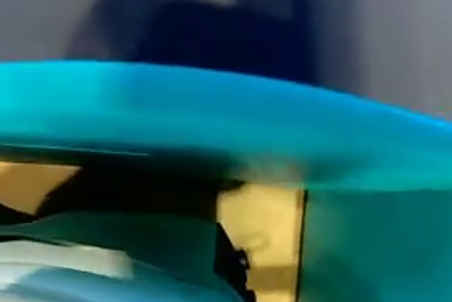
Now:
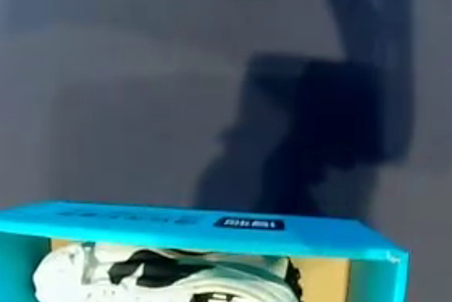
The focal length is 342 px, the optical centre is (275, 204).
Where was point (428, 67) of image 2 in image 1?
out of view
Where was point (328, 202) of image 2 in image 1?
hidden
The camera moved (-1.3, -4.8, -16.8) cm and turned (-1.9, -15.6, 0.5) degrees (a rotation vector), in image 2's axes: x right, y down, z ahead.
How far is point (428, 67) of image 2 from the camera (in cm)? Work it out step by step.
Match in image 1: out of view, so can't triangulate
Depth by eye ≈ 34.0 cm
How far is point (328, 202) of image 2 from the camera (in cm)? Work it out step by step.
Match in image 1: hidden, so can't triangulate
Depth by eye ≈ 35.4 cm
